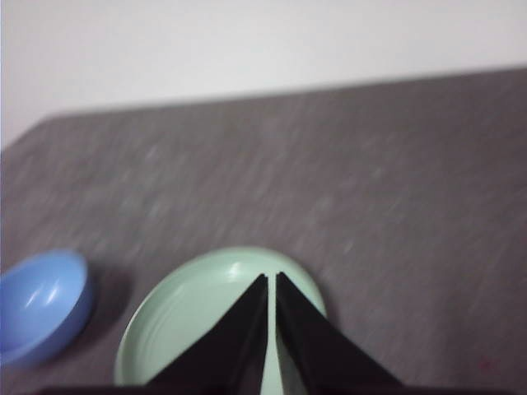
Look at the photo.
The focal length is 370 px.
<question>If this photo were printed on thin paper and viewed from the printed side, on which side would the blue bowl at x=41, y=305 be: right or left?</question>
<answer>Left</answer>
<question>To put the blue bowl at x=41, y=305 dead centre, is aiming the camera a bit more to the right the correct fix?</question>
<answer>No</answer>
